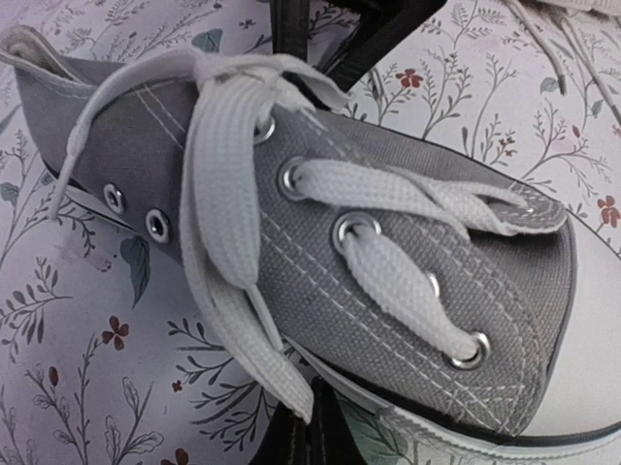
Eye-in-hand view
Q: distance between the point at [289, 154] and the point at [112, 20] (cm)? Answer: About 24.4 cm
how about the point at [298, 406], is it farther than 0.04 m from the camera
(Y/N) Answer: Y
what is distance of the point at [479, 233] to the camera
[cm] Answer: About 6.2 cm
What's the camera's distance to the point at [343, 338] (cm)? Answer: About 6.3 cm
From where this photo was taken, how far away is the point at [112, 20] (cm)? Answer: About 19.2 cm
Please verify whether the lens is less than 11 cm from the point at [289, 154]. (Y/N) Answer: Y
